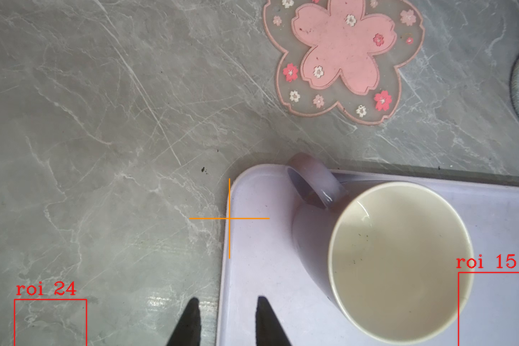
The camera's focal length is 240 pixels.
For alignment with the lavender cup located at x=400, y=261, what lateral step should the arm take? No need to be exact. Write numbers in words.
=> five inches right
